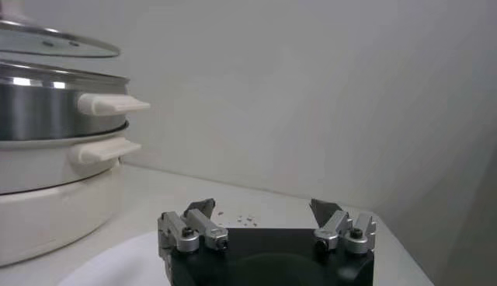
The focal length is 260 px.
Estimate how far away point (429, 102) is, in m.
0.546
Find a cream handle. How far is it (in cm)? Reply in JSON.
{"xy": [97, 104], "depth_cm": 29.1}
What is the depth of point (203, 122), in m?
0.611
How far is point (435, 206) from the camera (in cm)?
59.0
